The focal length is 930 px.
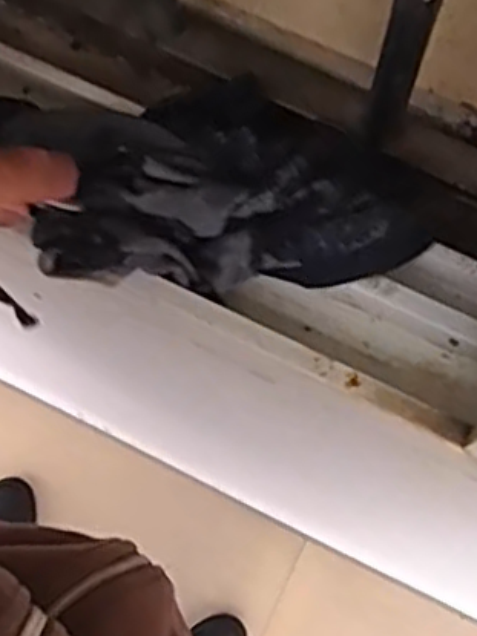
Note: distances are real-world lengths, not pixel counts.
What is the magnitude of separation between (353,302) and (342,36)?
158 millimetres

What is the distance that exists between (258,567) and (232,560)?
0.121ft

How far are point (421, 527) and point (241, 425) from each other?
0.899ft

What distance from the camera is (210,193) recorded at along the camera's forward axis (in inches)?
15.32

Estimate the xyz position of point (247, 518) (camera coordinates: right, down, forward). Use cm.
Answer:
(1.3, 27.3, 127.5)

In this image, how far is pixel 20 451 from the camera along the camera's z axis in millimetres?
1284

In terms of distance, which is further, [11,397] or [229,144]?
[11,397]

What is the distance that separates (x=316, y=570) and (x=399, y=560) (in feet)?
0.368

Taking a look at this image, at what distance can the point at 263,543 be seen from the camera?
126.6cm

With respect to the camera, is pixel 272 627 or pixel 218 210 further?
pixel 272 627

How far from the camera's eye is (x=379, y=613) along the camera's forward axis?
4.005ft

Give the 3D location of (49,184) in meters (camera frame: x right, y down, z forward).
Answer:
(-0.074, -0.052, 0.366)

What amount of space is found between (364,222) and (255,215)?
0.047 meters

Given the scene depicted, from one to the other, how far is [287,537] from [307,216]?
3.085 feet

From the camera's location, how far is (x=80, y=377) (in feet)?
4.181

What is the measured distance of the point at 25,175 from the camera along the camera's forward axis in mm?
342

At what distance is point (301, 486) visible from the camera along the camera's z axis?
4.127 feet

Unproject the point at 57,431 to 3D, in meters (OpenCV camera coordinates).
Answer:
(-0.244, 0.153, 1.278)

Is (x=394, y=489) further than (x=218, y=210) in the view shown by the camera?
Yes

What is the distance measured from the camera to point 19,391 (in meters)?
1.292

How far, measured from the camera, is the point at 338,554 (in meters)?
1.245
